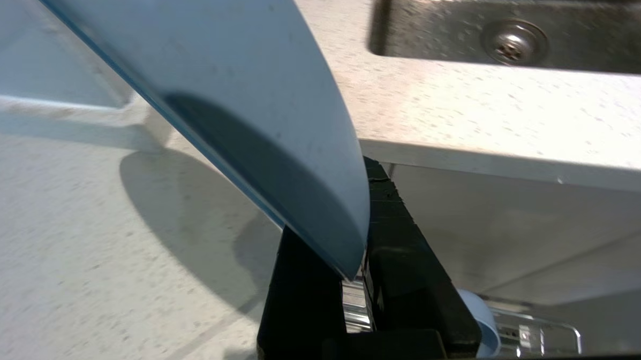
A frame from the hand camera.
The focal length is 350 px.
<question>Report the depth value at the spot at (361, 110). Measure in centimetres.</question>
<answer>29.9 centimetres.</answer>
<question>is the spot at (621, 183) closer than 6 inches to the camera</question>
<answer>No.</answer>
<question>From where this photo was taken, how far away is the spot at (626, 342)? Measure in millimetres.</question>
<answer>451 millimetres.</answer>
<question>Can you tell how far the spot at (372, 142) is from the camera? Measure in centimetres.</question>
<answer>29.2 centimetres.</answer>
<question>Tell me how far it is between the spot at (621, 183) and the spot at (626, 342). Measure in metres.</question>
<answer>0.294 metres.</answer>
